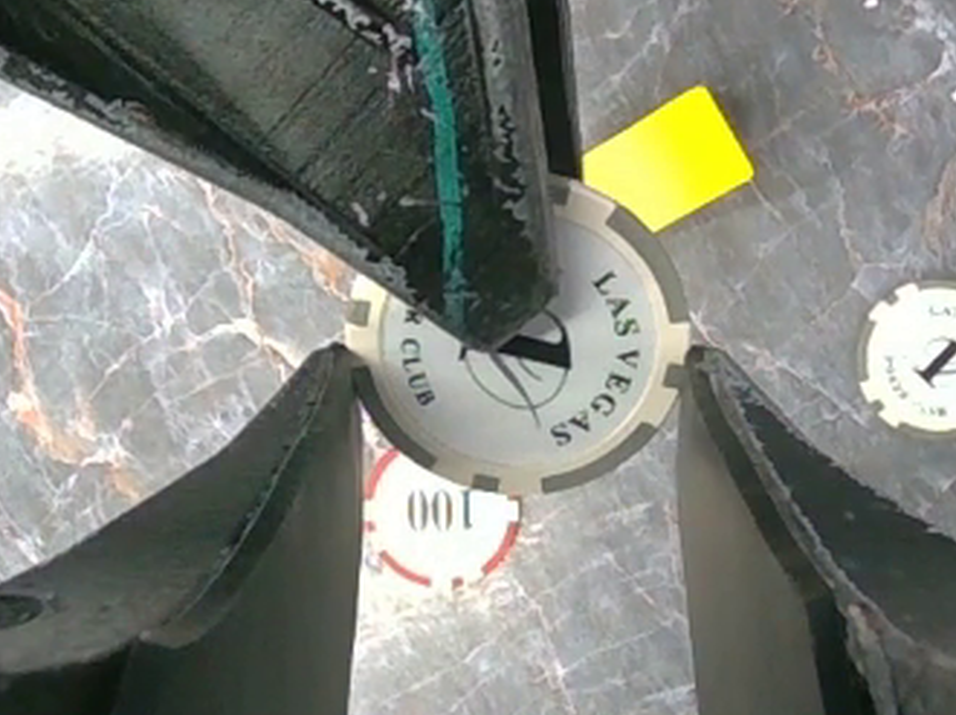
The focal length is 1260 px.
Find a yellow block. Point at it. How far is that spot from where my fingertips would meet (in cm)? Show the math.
Where the fingertips would meet: pixel (528, 374), depth ~ 14.9 cm
Yellow block: pixel (667, 166), depth ~ 30.1 cm
Ahead = object depth - fingertip depth = 30.1 - 14.9 = 15.2 cm
Right of the fingertips ~ 3.2 cm
Down from the fingertips ~ -3.2 cm
Total distance = sqrt(ahead**2 + right**2 + down**2) = sqrt(15.2**2 + 3.2**2 + (-3.2)**2) = 15.9 cm
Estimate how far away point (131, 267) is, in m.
0.33
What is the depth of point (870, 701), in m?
0.06
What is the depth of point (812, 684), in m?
0.07
